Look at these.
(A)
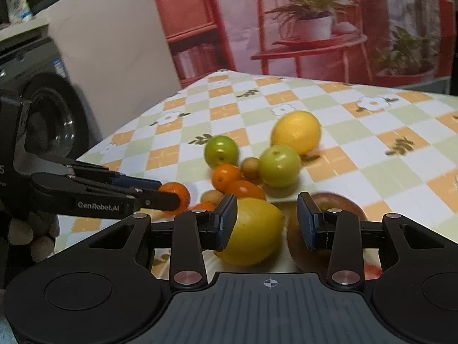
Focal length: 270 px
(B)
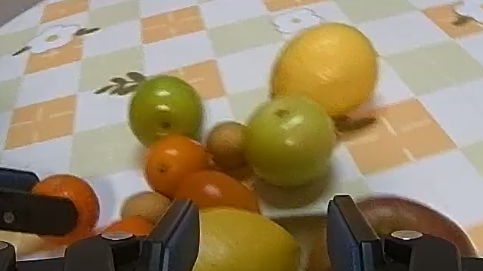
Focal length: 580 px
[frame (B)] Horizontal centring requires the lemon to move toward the left.
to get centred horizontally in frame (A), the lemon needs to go left.
